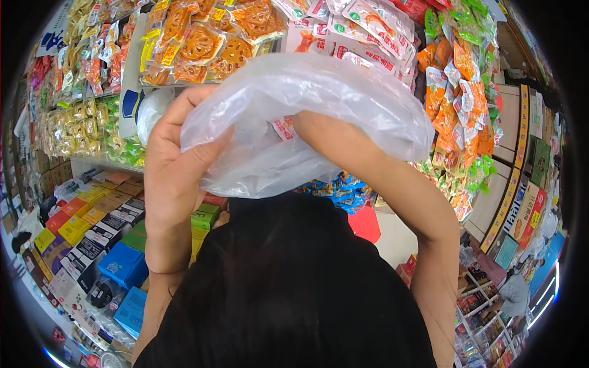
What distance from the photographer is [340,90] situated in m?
0.076

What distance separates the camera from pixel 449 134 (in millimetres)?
276

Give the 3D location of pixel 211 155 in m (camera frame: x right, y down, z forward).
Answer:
(-0.047, -0.021, 0.112)

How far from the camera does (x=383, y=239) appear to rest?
925 mm

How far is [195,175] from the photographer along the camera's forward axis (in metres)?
0.112

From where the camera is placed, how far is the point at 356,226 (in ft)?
3.046

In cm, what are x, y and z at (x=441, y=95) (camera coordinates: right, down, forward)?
(30.5, -18.3, 24.0)

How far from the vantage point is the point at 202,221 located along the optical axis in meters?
0.985

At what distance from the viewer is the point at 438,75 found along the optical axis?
22.6 centimetres

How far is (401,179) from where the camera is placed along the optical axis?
0.203 m

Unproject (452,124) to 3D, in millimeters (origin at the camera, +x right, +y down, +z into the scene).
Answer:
(351, -136, 263)

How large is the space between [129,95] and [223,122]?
15.80 inches

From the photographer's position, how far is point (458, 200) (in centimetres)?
47.9
